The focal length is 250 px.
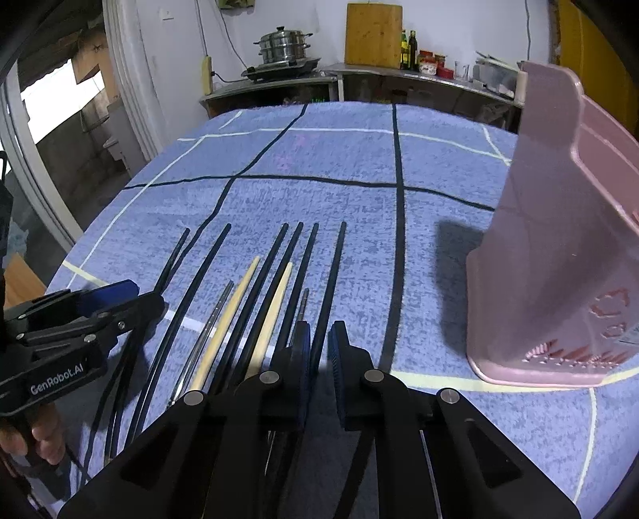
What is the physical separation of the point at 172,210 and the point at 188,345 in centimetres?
15.9

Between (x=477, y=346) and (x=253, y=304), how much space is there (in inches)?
5.15

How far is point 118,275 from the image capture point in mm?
173

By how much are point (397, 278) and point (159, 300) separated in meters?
0.154

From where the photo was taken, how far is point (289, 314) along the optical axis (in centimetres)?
13.7

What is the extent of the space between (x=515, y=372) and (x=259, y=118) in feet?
1.597

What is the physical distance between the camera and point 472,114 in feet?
3.233

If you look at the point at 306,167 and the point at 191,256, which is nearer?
the point at 191,256

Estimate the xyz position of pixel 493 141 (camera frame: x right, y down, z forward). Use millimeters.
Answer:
(288, -209, 286)

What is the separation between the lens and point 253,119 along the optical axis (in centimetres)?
38.5

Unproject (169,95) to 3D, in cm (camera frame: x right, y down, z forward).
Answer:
(-70.2, -81.9, 78.6)

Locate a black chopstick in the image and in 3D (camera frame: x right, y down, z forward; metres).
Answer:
(329,287), at (0.007, 0.011, 0.146)

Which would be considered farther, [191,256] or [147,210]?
[147,210]

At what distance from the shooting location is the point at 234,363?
0.122 m

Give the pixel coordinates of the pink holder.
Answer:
[559, 260]

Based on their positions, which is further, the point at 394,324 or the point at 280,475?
the point at 394,324

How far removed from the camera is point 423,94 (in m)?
1.007

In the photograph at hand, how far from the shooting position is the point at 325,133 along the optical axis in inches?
11.76

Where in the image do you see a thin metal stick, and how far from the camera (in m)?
(217, 311), 0.143 m

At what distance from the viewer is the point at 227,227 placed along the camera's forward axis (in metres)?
0.191
